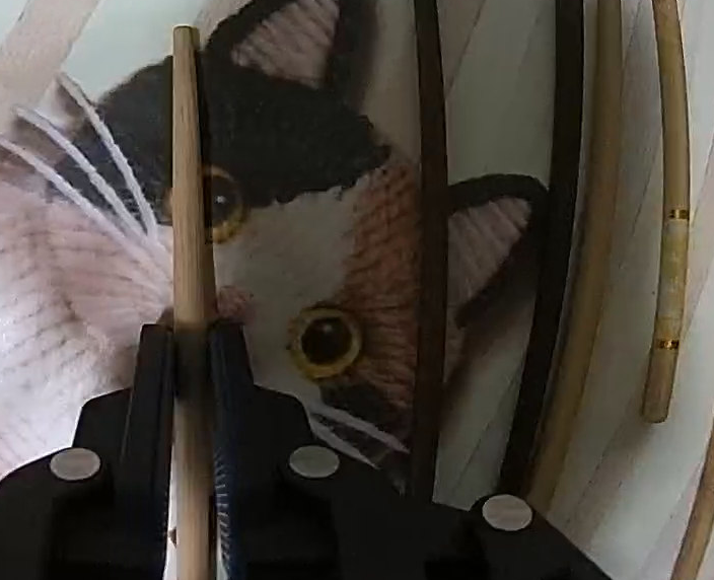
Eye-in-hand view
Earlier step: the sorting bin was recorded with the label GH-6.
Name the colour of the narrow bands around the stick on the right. Gold
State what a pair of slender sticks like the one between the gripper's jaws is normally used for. Picking up and eating food
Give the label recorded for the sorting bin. The sorting bin's label was recorded as GH-6.
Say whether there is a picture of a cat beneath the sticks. Yes, a cat is pictured beneath the sticks.
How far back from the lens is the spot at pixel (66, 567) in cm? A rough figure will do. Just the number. 6
